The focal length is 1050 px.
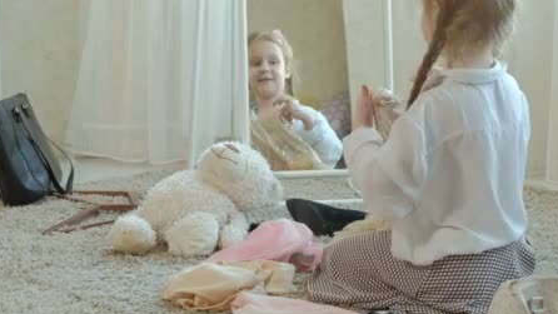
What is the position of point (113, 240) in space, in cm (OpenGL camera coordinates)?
(-34, -17, -214)

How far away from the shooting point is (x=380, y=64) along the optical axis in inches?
100

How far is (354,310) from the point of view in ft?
5.91

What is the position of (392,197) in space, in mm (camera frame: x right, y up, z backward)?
(186, -66, -1721)

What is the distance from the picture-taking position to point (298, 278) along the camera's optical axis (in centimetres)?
200

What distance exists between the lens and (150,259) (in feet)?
6.96

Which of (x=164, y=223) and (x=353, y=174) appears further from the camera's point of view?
(x=164, y=223)

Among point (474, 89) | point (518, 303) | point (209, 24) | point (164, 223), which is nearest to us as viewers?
point (518, 303)

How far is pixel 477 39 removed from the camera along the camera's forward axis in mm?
1756

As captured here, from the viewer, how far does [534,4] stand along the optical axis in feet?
9.35

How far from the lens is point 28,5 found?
10.5ft

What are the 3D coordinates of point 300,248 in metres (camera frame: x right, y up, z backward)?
(0.04, -0.18, -2.09)

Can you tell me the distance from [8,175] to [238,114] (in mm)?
576

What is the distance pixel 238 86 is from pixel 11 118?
589 mm

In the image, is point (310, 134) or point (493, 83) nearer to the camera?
point (493, 83)

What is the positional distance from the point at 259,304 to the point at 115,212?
2.79ft

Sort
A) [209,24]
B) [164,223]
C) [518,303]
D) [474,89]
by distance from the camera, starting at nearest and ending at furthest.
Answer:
[518,303] → [474,89] → [164,223] → [209,24]

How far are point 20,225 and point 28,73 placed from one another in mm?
969

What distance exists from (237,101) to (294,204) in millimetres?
354

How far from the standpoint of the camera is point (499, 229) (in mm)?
1772

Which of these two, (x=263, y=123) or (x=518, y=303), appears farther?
(x=263, y=123)

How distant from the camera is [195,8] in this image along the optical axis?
9.40ft

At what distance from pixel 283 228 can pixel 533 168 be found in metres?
1.08
